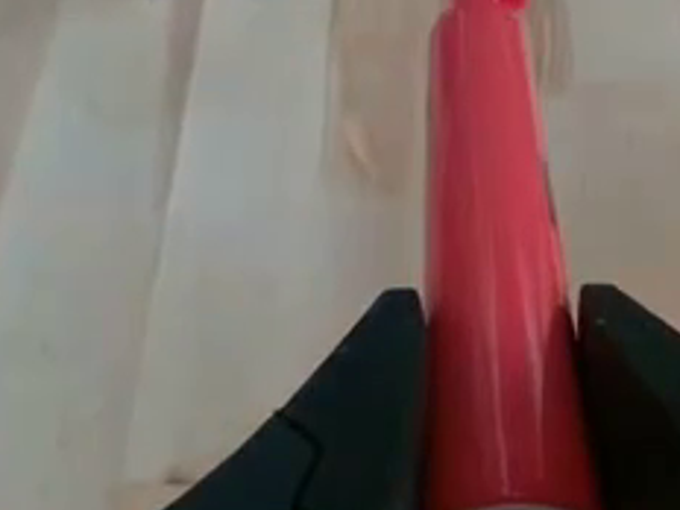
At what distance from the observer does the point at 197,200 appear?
286mm

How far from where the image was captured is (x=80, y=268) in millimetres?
271

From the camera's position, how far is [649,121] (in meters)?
0.319

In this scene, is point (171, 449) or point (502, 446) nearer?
point (502, 446)

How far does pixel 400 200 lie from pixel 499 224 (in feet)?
0.592

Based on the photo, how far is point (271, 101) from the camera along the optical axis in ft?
1.010

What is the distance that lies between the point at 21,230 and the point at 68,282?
0.072 ft

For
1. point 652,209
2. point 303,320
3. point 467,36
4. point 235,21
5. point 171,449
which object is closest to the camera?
point 467,36

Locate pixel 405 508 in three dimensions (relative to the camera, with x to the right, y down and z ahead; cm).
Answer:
(0.5, 1.9, 7.2)

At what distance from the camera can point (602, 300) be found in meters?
0.102

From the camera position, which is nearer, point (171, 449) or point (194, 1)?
point (171, 449)

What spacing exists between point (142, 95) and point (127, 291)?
7.0cm

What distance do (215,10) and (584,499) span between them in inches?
10.61

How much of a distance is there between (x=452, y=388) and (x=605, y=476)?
17mm

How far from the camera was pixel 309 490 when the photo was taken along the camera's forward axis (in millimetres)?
65

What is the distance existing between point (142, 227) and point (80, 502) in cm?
7.8

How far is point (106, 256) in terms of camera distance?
0.274 metres

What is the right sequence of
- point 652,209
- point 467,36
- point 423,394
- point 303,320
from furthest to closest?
point 652,209, point 303,320, point 467,36, point 423,394

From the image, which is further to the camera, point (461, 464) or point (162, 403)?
point (162, 403)

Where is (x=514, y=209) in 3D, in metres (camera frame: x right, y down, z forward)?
(0.021, -0.006, 0.115)

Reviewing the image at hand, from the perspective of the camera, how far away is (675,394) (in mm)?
78

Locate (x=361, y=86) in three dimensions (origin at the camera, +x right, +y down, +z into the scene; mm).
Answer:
(8, -56, 315)

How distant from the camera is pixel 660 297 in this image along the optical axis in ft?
0.928
